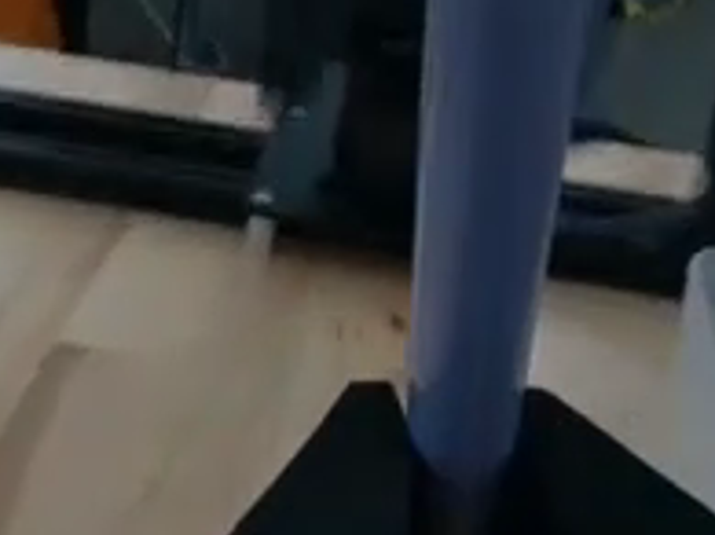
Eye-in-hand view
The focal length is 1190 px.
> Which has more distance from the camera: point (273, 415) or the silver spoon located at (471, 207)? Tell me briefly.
Point (273, 415) is the more distant one.
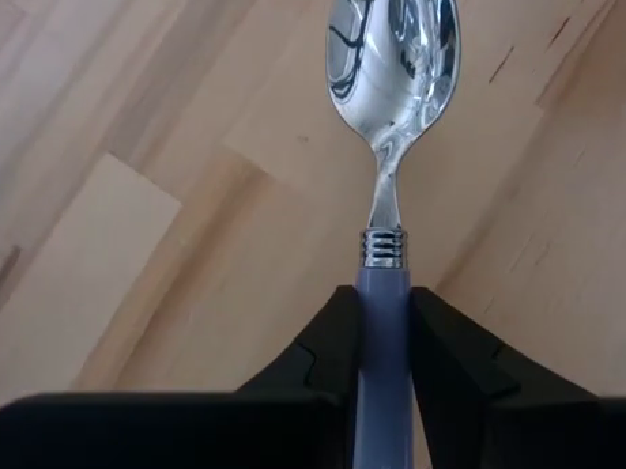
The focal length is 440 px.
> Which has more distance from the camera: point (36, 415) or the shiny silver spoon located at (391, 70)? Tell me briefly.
The shiny silver spoon located at (391, 70) is the more distant one.
